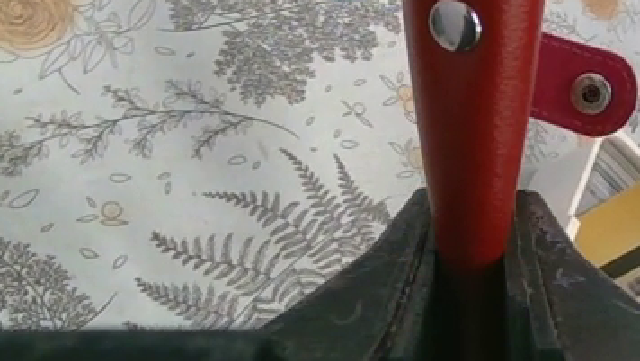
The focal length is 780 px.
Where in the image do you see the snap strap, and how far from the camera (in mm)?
(583, 88), 132 mm

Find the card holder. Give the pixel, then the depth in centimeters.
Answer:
(479, 13), 8.6 centimeters

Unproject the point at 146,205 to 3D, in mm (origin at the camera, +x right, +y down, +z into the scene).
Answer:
(-71, 10, 352)

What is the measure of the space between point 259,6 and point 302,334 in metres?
0.333

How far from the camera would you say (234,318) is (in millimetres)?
357

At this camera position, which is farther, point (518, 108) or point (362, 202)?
point (362, 202)

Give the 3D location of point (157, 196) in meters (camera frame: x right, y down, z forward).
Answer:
(-0.067, 0.006, 0.355)

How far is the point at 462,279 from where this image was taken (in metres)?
0.110

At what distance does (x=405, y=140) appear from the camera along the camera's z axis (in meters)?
0.417

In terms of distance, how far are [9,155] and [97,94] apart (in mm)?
42

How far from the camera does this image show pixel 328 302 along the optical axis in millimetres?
92

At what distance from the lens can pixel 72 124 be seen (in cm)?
34.7

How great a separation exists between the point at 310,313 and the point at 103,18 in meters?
0.302

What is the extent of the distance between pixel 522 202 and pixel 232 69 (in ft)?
0.898

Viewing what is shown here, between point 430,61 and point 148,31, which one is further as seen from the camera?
point 148,31

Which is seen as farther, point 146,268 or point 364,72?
point 364,72

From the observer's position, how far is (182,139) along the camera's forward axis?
0.365 m

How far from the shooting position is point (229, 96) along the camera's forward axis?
379mm

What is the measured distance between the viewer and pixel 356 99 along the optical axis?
16.13 inches
